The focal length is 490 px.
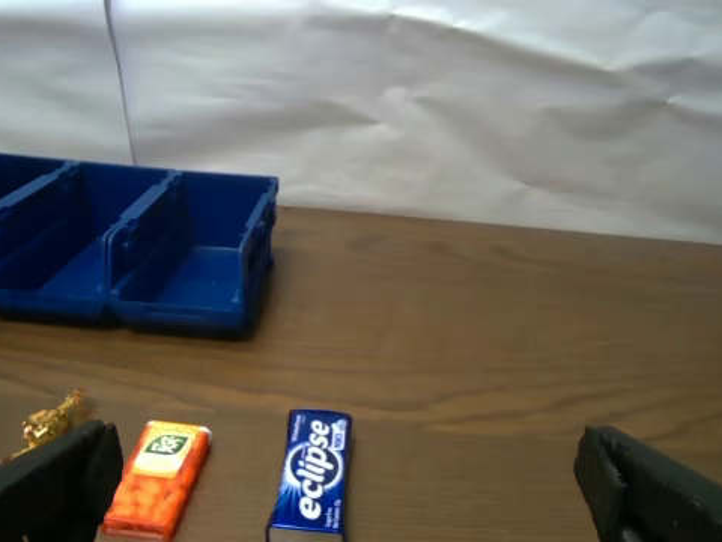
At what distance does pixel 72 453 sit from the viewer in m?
0.080

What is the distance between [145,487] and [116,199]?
323mm

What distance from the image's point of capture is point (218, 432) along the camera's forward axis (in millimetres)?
305

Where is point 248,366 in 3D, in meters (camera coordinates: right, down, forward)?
(-0.082, 0.070, 0.359)

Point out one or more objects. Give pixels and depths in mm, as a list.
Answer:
- white backdrop (479,104): 541 mm

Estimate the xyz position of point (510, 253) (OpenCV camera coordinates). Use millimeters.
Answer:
(168, -19, 558)

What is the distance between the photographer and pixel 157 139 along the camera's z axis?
0.568 metres

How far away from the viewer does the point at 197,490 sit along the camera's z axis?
0.270 metres

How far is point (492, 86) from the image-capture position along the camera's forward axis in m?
0.530

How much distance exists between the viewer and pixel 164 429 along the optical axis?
0.280 meters

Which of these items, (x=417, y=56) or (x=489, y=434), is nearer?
(x=489, y=434)

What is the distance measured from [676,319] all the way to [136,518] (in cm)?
47.8

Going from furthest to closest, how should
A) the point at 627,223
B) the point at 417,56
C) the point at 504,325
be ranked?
the point at 627,223
the point at 417,56
the point at 504,325

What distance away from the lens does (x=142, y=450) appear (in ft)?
0.872

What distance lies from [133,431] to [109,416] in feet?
0.070

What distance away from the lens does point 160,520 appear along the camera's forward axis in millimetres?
237

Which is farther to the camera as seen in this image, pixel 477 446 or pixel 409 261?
pixel 409 261

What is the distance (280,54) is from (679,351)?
0.474m
